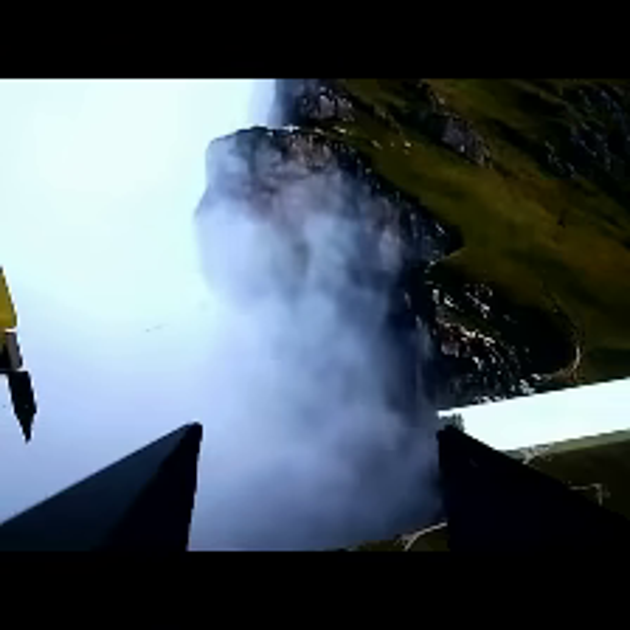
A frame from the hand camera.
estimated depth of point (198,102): 15.4 inches
